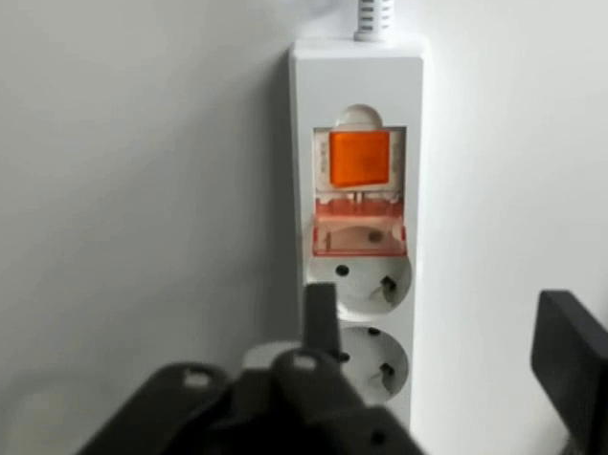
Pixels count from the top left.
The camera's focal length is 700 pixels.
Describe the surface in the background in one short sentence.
It is a plain, smooth white or light grey surface.

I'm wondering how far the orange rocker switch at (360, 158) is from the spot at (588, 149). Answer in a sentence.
The spot at (588, 149) and the orange rocker switch at (360, 158) are 10 cm apart.

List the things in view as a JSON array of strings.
["power strip", "orange switch", "translucent red cover", "sockets", "power cord", "black gripper parts"]

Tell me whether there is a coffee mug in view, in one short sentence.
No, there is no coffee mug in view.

